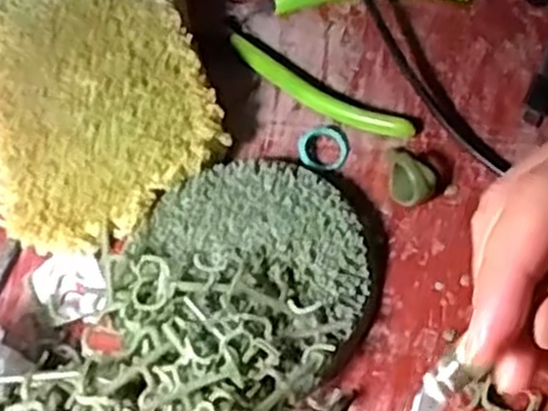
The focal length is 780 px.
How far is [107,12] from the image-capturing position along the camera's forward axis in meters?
0.372

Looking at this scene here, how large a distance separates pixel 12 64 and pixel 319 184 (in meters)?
0.146

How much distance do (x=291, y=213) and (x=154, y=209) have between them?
61mm

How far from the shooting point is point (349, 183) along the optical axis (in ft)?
1.188

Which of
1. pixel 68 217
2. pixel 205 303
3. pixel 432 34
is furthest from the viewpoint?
pixel 432 34

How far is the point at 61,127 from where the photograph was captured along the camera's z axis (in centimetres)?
35.8

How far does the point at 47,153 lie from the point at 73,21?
6.3cm

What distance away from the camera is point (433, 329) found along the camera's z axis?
0.322m

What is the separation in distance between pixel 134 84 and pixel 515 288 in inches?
8.53

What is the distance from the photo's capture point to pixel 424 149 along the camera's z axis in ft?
1.183

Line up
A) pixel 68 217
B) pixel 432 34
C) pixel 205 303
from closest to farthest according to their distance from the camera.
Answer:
pixel 205 303, pixel 68 217, pixel 432 34

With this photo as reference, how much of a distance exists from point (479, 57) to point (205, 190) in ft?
0.488

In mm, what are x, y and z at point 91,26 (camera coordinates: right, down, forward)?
(-80, -80, 369)

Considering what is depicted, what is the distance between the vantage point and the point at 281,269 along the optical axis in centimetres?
32.4

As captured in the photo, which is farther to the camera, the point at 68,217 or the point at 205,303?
the point at 68,217

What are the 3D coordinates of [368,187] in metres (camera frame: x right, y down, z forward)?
(0.043, -0.008, 0.358)

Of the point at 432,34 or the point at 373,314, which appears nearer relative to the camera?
the point at 373,314

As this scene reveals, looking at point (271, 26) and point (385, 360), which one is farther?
point (271, 26)

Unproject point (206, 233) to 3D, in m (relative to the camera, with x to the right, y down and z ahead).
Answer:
(-0.026, 0.011, 0.339)

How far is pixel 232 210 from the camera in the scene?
342 mm

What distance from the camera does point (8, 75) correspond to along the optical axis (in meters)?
0.369

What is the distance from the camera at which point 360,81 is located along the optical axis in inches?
15.09

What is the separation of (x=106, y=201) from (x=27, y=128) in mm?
47
